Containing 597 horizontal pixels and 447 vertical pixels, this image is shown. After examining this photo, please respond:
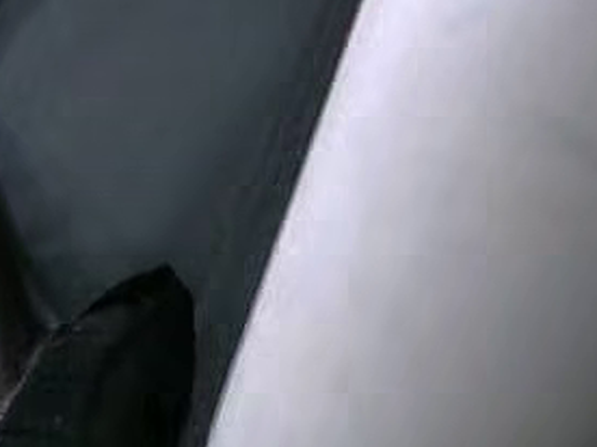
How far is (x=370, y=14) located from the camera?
0.07m

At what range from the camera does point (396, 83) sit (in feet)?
0.20

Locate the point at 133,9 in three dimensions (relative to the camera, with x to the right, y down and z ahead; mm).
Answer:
(-49, -64, 260)

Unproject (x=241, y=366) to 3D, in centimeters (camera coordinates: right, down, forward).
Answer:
(-0.5, 1.2, 7.5)

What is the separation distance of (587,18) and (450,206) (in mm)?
15

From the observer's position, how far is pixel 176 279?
0.10 metres

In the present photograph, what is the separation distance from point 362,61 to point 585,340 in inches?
1.03

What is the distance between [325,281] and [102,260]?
174mm

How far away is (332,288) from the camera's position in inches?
2.51

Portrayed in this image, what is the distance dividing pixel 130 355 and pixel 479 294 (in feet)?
0.12

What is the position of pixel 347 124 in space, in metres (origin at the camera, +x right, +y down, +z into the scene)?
(0.004, -0.008, 0.065)

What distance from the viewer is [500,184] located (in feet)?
0.18

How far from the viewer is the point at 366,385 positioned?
60 millimetres

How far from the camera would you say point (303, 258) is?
0.222 ft

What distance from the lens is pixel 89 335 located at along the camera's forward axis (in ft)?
0.26

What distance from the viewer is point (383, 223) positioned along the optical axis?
0.06 m
